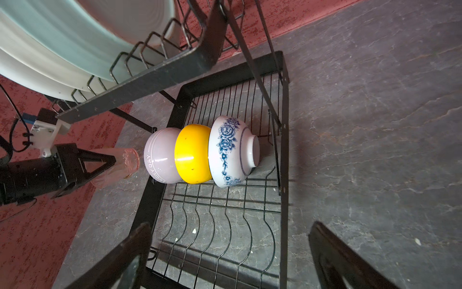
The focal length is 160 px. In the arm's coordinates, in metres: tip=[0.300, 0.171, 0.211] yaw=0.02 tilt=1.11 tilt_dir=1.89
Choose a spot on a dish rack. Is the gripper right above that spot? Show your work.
Dish rack: at (220, 230)
Going straight down, the gripper lands at: (295, 242)
Gap right in the image ~ -0.130 m
Gap up in the image ~ 0.020 m
Image right, in the arm's axes = (cos(yaw), sin(yaw)) = (cos(0.02), sin(0.02)) = (1.000, 0.020)
Image up, in the arm's axes = (-sin(yaw), cos(yaw)) = (-0.020, 1.000)
Move = gap right * image right + gap up * image up = -0.130 * (1.000, 0.020) + 0.020 * (-0.020, 1.000) = (-0.130, 0.017) m
New position = tip + move = (0.300, 0.171) + (-0.130, 0.017) = (0.170, 0.188) m
Length of the move = sqrt((-0.130)**2 + 0.017**2) = 0.131 m
Lined up (within 0.02 m)? 0.131 >= 0.02, so no
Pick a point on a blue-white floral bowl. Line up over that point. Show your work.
Blue-white floral bowl: at (233, 143)
Going straight down, the gripper lands at: (295, 242)
Gap right in the image ~ -0.040 m
Gap up in the image ~ 0.112 m
Image right, in the arm's axes = (cos(yaw), sin(yaw)) = (cos(0.02), sin(0.02)) = (1.000, 0.020)
Image up, in the arm's axes = (-sin(yaw), cos(yaw)) = (-0.020, 1.000)
Move = gap right * image right + gap up * image up = -0.040 * (1.000, 0.020) + 0.112 * (-0.020, 1.000) = (-0.042, 0.111) m
New position = tip + move = (0.300, 0.171) + (-0.042, 0.111) = (0.258, 0.282) m
Length of the move = sqrt((-0.042)**2 + 0.111**2) = 0.119 m
Lined up to begin with (within 0.02 m)? 0.119 >= 0.02, so no
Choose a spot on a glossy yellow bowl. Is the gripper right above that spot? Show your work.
Glossy yellow bowl: at (191, 146)
Going straight down, the gripper lands at: (295, 242)
Gap right in the image ~ -0.117 m
Gap up in the image ~ 0.130 m
Image right, in the arm's axes = (cos(yaw), sin(yaw)) = (cos(0.02), sin(0.02)) = (1.000, 0.020)
Image up, in the arm's axes = (-sin(yaw), cos(yaw)) = (-0.020, 1.000)
Move = gap right * image right + gap up * image up = -0.117 * (1.000, 0.020) + 0.130 * (-0.020, 1.000) = (-0.120, 0.128) m
New position = tip + move = (0.300, 0.171) + (-0.120, 0.128) = (0.180, 0.299) m
Length of the move = sqrt((-0.120)**2 + 0.128**2) = 0.175 m
Lined up (within 0.02 m)? 0.175 >= 0.02, so no
